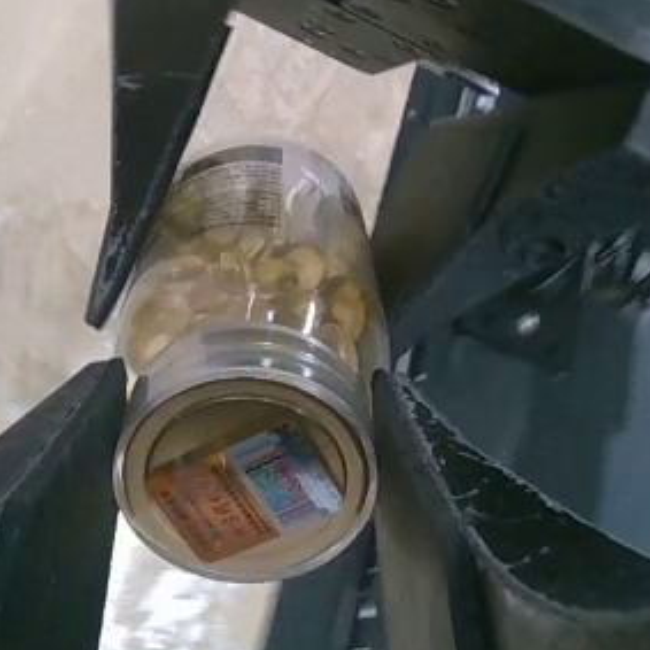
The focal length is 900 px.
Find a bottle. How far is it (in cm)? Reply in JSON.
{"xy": [253, 343], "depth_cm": 13.4}
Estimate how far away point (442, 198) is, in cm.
18.5
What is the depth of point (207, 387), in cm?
12.8
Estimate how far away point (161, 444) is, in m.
0.131
